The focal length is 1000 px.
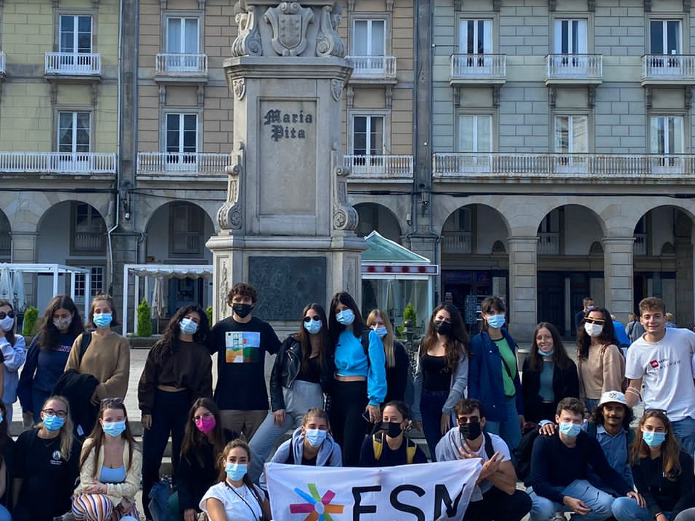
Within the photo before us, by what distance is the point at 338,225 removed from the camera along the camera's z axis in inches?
440

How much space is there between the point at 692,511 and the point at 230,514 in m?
3.33

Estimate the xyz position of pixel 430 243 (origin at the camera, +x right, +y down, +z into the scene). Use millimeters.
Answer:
(2802, -595, 34709)

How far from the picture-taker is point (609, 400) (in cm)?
822

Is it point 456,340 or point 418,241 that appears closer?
point 456,340

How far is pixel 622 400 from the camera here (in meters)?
8.32

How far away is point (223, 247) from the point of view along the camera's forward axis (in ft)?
36.3

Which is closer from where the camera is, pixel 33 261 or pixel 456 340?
pixel 456 340

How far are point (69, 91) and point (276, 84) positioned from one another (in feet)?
82.1

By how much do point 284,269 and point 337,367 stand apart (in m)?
2.65

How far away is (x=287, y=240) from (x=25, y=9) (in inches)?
1055

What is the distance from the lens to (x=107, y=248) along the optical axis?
35.8m

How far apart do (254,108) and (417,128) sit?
79.3 ft

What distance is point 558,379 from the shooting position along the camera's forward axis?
878 cm

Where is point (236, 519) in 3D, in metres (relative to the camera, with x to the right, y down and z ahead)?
(-0.79, 1.83, 7.04)

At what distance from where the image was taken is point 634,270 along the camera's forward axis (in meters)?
38.9

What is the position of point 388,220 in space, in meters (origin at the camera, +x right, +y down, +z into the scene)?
(1.51, -1.52, 37.65)

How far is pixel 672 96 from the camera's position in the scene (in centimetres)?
3559

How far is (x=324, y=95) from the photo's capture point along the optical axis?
11360mm

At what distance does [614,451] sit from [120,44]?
29.5 meters
